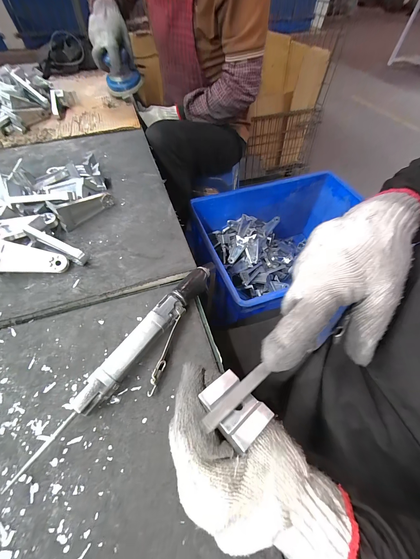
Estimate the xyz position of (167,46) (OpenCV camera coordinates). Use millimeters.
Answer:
(-111, -608, 591)

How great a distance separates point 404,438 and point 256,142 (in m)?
1.612

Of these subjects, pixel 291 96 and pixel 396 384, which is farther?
pixel 291 96

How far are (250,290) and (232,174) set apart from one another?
0.518m

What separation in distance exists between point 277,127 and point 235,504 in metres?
1.726

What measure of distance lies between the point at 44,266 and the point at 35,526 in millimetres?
268

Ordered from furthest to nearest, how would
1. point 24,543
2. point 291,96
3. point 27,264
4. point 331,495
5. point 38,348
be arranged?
1. point 291,96
2. point 27,264
3. point 38,348
4. point 24,543
5. point 331,495

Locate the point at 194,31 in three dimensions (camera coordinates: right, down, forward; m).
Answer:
(-0.040, -0.644, 0.589)

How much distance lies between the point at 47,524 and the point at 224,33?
3.145 feet

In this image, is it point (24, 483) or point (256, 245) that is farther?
point (256, 245)

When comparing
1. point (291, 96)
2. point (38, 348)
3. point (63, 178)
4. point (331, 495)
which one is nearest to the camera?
point (331, 495)

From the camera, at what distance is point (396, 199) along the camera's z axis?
20.9 centimetres

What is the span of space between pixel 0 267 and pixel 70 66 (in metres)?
0.972

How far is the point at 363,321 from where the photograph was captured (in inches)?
7.24

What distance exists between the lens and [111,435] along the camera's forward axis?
8.71 inches

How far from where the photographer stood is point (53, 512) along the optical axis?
0.191m

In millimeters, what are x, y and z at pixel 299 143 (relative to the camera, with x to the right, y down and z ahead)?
(619, -944, 1573)

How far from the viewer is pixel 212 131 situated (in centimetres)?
67.9

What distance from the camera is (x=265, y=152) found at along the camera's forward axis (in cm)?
152.5

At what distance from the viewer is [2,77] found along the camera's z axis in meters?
0.614

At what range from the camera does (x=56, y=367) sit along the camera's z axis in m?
0.255

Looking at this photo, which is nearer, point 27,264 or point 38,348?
point 38,348

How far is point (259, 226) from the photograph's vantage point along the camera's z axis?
0.846 metres
